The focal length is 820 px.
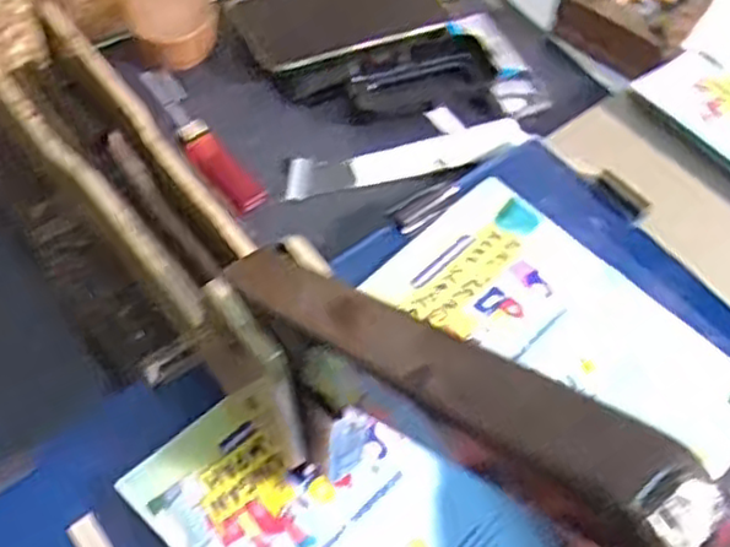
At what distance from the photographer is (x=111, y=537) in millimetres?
411

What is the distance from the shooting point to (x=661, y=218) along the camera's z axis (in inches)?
21.52

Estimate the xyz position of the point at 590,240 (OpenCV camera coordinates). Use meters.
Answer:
(0.147, -0.021, 0.534)

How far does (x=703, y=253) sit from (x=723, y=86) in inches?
5.85

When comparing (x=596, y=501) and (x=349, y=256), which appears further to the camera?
(x=349, y=256)

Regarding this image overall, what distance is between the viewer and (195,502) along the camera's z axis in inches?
16.17

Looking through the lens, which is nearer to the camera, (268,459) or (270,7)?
(268,459)

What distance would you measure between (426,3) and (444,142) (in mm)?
135

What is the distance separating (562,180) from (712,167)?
0.106 m

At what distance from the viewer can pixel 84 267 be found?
0.502 meters

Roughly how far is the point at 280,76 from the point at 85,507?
329mm

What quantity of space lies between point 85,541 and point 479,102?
0.406 meters

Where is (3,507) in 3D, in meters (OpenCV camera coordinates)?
(-0.185, 0.119, 0.421)

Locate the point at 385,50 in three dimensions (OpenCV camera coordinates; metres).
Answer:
(0.016, -0.167, 0.617)

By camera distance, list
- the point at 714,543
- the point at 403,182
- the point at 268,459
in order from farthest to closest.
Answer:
the point at 403,182
the point at 268,459
the point at 714,543

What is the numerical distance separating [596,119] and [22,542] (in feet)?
1.507

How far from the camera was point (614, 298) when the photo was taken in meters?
0.511

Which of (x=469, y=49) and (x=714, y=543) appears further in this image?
(x=469, y=49)

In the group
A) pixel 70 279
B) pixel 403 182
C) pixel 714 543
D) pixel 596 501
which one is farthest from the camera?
pixel 403 182

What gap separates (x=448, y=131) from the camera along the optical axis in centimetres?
61.8

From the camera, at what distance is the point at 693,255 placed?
21.08 inches

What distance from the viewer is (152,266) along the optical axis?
414 millimetres

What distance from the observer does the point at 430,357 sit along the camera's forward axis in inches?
10.00
